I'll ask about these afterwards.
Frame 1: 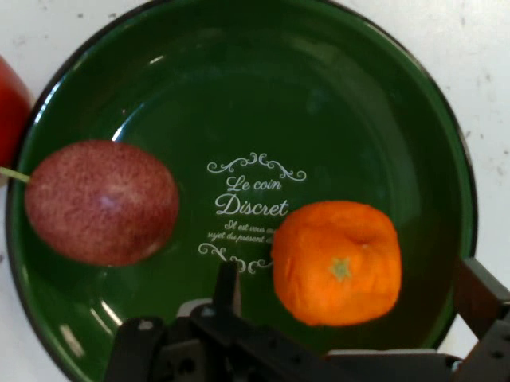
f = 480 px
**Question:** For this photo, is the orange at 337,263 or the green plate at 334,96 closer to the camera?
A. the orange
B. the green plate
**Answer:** A.

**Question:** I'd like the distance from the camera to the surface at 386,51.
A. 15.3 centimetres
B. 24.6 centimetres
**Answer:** B.

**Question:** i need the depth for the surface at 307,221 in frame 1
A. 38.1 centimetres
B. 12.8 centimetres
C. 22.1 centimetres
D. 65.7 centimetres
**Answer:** C.

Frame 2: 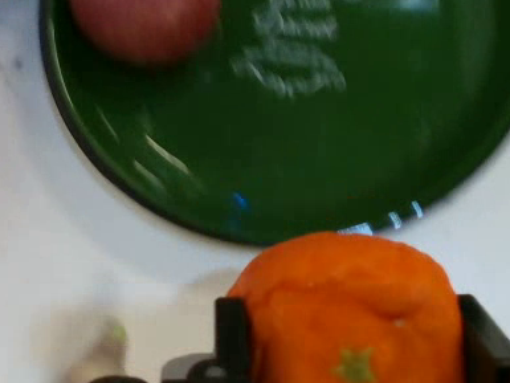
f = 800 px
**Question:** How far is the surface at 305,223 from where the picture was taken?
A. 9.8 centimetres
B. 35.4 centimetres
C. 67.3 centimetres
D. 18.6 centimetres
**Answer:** B.

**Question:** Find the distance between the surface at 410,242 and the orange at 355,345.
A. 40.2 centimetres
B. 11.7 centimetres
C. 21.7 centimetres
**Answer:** C.

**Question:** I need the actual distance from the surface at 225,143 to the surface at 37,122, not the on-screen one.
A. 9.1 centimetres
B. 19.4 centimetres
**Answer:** A.

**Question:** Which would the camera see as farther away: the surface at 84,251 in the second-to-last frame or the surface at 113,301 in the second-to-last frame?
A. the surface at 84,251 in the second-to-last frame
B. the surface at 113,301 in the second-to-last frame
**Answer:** B.

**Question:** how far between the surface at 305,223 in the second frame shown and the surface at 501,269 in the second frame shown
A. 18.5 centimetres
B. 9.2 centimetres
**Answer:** B.

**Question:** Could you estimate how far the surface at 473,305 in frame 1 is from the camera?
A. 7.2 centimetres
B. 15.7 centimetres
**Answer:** B.

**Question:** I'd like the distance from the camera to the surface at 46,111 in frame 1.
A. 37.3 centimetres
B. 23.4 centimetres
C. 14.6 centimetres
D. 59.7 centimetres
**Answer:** B.

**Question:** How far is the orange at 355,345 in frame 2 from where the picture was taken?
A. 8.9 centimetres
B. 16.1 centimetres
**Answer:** B.

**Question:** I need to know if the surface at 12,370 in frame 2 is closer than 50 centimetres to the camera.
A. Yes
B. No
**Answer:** A.

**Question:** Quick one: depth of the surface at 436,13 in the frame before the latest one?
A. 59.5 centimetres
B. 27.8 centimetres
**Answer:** B.

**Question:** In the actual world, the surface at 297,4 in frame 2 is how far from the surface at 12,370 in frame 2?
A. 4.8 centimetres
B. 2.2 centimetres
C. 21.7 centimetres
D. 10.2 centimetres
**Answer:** C.

